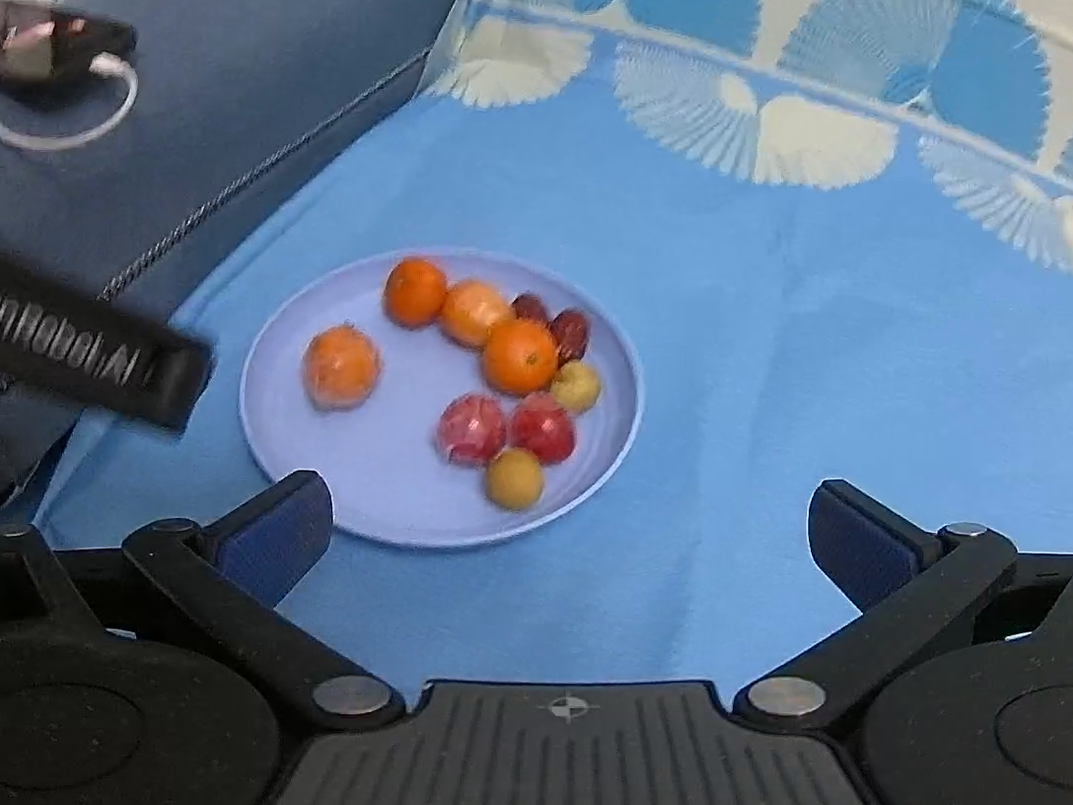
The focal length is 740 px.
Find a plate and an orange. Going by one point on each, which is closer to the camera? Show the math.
Plate: at (393, 490), depth ≈ 33.1 cm
Orange: at (415, 290), depth ≈ 40.1 cm
Comparison: 33.1 < 40.1
Closer: plate
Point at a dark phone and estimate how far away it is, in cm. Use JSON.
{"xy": [15, 44], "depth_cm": 30.5}
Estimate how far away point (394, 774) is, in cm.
4.7
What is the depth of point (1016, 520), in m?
0.339
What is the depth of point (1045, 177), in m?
0.623
